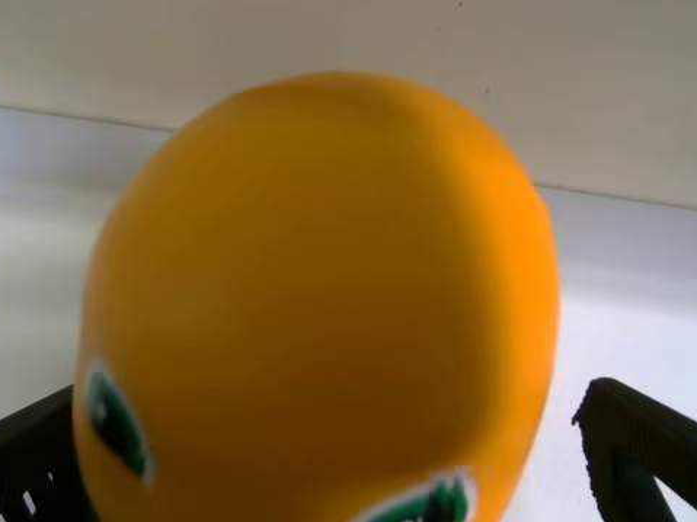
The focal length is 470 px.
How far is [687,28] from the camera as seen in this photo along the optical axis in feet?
0.552

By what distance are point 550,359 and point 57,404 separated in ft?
0.526

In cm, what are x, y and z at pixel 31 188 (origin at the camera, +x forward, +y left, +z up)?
(20.0, 14.0, 3.2)

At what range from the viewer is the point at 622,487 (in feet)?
0.287

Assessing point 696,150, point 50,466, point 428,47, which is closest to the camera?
point 50,466

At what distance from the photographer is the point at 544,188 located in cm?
22.9

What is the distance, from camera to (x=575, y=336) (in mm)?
186

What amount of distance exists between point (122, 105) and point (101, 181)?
4.0 cm

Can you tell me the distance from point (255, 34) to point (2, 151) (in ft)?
0.436

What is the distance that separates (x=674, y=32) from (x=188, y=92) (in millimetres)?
190

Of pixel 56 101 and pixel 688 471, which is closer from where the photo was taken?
pixel 688 471

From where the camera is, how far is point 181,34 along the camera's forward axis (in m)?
0.187

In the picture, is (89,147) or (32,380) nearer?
(32,380)

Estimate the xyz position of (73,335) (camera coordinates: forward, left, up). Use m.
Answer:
(0.166, 0.100, -0.027)

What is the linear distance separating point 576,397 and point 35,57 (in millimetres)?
262

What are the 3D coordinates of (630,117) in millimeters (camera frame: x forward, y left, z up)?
(198, -116, 59)

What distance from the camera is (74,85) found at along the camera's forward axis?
21.2 cm

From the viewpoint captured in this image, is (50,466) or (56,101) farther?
(56,101)

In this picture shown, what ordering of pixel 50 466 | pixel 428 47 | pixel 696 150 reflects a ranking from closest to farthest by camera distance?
1. pixel 50 466
2. pixel 428 47
3. pixel 696 150

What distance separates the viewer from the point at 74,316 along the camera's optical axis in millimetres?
170

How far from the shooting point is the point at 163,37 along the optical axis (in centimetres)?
18.8

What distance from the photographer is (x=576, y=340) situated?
0.185m

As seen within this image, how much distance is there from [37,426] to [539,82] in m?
0.197
